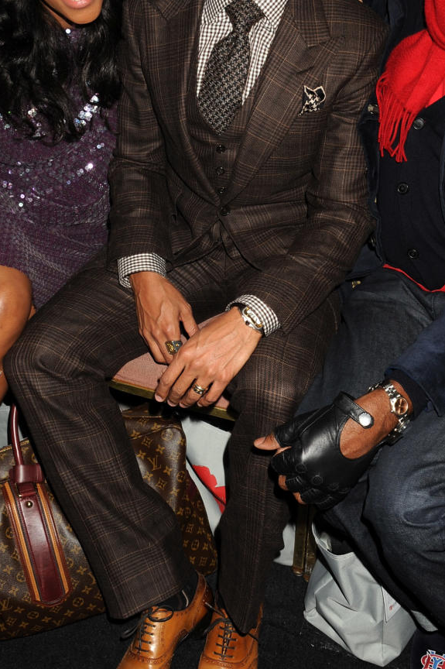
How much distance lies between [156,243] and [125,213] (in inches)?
4.4

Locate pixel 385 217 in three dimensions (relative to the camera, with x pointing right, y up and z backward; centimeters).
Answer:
(40, 29, -218)

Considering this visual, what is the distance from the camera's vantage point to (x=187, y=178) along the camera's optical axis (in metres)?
2.25

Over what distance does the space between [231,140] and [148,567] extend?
3.33 ft

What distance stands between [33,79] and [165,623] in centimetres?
136

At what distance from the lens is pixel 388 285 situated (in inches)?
88.1

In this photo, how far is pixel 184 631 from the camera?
2.26 metres

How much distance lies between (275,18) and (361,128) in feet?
1.08

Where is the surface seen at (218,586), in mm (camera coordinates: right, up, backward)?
(-8, -598, -2206)

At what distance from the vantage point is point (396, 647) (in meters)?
2.34

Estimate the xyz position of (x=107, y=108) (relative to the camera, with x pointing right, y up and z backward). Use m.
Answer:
(-0.30, 0.59, -2.32)

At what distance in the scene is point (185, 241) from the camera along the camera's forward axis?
231 cm

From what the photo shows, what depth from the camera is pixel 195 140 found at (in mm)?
2165

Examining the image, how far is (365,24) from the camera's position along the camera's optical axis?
2075 mm

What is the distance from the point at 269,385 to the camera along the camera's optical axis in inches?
79.6

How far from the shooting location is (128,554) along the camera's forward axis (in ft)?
6.99

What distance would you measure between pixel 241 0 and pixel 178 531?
4.17ft

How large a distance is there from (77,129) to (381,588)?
1387mm
